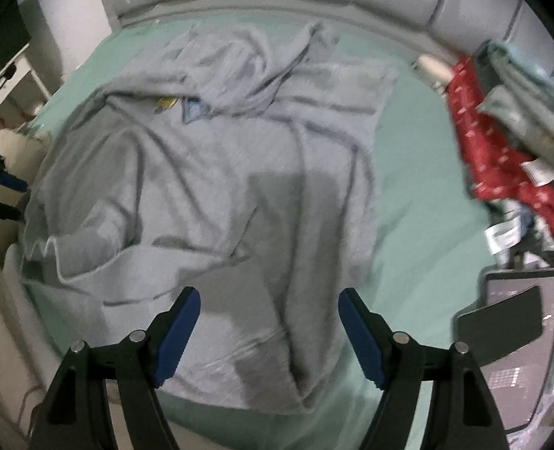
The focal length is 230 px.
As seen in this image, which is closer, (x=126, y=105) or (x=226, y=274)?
(x=226, y=274)

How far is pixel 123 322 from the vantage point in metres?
0.15

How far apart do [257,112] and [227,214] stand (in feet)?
0.45

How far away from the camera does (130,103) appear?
0.26 metres

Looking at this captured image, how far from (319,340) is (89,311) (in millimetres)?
211

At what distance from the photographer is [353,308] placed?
9.0 cm

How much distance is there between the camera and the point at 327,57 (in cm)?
28.2

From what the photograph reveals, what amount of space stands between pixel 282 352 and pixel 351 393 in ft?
0.24

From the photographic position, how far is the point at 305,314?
160 millimetres

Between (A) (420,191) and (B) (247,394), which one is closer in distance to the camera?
(B) (247,394)

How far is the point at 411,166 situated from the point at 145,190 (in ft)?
0.98

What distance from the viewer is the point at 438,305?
0.17 meters

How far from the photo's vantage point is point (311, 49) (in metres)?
0.29

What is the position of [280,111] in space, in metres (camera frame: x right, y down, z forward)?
(0.006, -0.135, 0.251)

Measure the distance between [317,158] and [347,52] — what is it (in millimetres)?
298

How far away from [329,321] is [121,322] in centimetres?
17.5

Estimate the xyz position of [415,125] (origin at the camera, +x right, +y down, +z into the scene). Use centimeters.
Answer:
(20.0, -14.3, 26.4)

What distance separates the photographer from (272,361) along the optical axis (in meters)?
0.14

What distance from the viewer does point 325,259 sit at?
181mm

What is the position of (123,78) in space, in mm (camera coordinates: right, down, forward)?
(-238, -235, 244)

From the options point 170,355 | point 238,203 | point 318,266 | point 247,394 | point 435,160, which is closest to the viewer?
point 170,355

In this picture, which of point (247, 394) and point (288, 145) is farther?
point (288, 145)

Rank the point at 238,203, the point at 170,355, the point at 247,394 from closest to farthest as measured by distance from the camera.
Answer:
the point at 170,355 < the point at 247,394 < the point at 238,203
